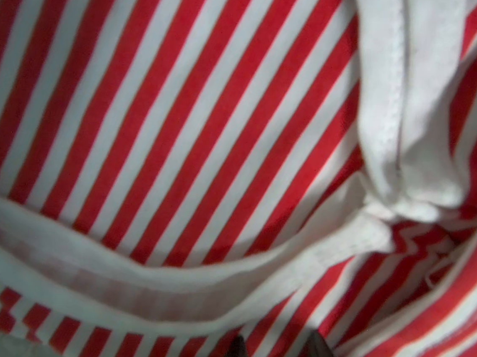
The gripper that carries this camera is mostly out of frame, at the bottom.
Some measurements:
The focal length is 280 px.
**how much to nudge the hand left or right for the striped cloth at (122, 81)**
Taken left-right from the claw, the striped cloth at (122, 81) is located 1.6 inches to the left.

**As viewed from the wrist camera, by how much is the striped cloth at (122, 81) above or below the gripper's line?**
The up/down offset of the striped cloth at (122, 81) from the tool axis, in the end effector's frame, is 3.1 inches up.

**how much further forward from the gripper tips to the striped cloth at (122, 81)**
Measured along the approach axis, the fingertips are short of the striped cloth at (122, 81) by 0.7 inches.

